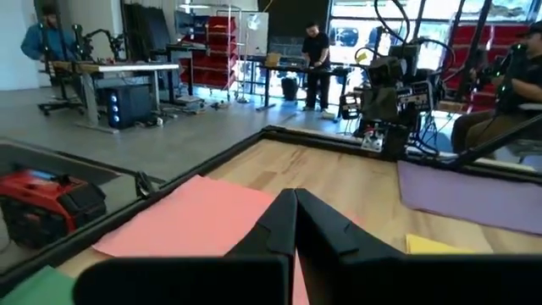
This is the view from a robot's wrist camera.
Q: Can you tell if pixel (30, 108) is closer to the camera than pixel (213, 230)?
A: no
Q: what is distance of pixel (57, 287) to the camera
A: In this image, the depth of pixel (57, 287) is roughly 285 mm.
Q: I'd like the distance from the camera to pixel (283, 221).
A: Pixel (283, 221) appears at a camera distance of 76 mm.
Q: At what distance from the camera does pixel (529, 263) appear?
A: Looking through the camera, pixel (529, 263) is about 37 mm away.
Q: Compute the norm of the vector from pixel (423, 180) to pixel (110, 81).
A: The direct distance between pixel (423, 180) and pixel (110, 81) works out to 3780 mm.
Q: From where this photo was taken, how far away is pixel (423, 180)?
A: From the lens, pixel (423, 180) is about 605 mm away.
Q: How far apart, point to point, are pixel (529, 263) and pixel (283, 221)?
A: Straight-line distance, pixel (529, 263) to pixel (283, 221): 51 mm.
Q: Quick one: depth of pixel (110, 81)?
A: As far as I can tell, pixel (110, 81) is 3395 mm from the camera.
